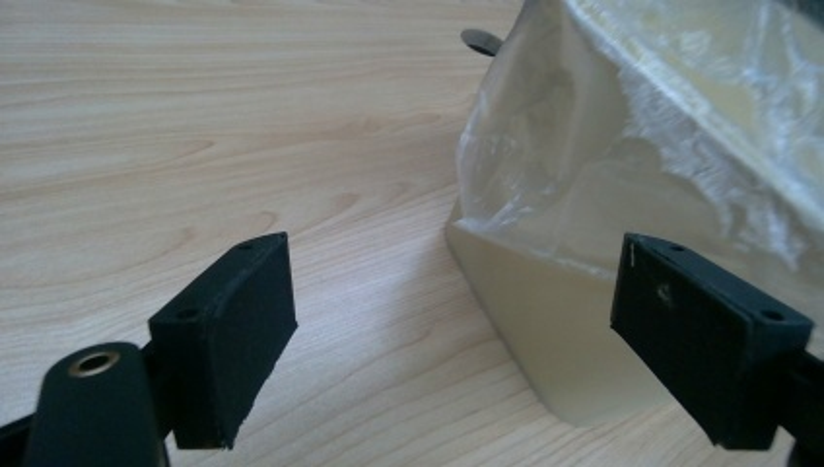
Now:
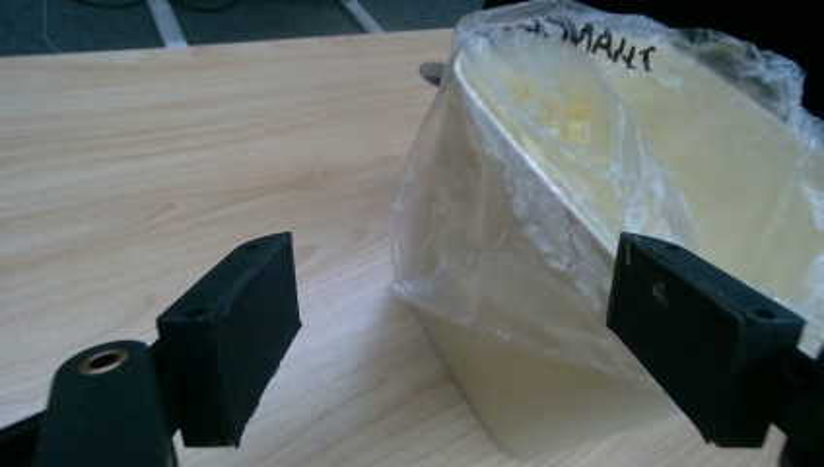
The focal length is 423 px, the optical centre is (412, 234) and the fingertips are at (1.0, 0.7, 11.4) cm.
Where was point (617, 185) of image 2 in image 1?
[752, 89]
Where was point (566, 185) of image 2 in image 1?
[687, 90]
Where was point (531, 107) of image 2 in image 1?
[635, 19]
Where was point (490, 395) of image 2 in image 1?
[541, 357]
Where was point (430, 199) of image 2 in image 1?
[502, 131]
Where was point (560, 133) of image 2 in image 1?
[670, 45]
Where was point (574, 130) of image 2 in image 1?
[687, 43]
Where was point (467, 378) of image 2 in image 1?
[516, 337]
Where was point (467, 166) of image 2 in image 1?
[554, 86]
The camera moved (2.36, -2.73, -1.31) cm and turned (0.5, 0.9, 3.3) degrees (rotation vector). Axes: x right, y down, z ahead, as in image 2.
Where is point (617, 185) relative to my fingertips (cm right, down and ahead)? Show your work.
Match in image 1: (752, 89)
Lens distortion: small
Corrected for the turn = (752, 89) rotated by (-0.5, -0.9, -3.3) degrees = (732, 76)
Disparity in x = 732 - 617 = 115 px
Pixels from centre = 732 - 412 = 320 px
Depth = (focal length * move right - pixels from centre * move ahead) / disparity = (423 * 2.36 - 320 * (-1.31)) / 115 = (998.28 - (-419.2)) / 115 = 1417.48 / 115 = 12.3 cm
Right of the camera = (x - centre x) * depth / focal length = (617 - 412) * 12.3 / 423 = 6.0 cm
Down from the camera = (y - centre y) * depth / focal length = (185 - 234) * 12.3 / 423 = -1.4 cm
Offset = (right, down, depth) - fingertips = (6.0, -1.4, 12.3) - (1.0, 0.7, 11.4) = (5.0, -2.1, 0.9) cm
Would closing now pinch that exact spot? no
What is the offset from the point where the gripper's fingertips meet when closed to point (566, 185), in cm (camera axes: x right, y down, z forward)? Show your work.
Match in image 1: (687, 90)
Lens distortion: small
Corrected for the turn = (687, 90) rotated by (-0.5, -0.9, -3.3) degrees = (668, 80)
Disparity in y = 80 - 185 = -105 px
Pixels from centre = 80 - 234 = -154 px
Depth = (focal length * move down - pixels from centre * move ahead) / disparity = (423 * (-2.73) - (-154) * (-1.31)) / (-105) = (-1154.79 - 201.74) / (-105) = -1356.53 / (-105) = 12.9 cm
Right of the camera = (x - centre x) * depth / focal length = (566 - 412) * 12.9 / 423 = 4.7 cm
Down from the camera = (y - centre y) * depth / focal length = (185 - 234) * 12.9 / 423 = -1.5 cm
Offset = (right, down, depth) - fingertips = (4.7, -1.5, 12.9) - (1.0, 0.7, 11.4) = (3.7, -2.2, 1.5) cm
Would closing now pinch that exact spot? no
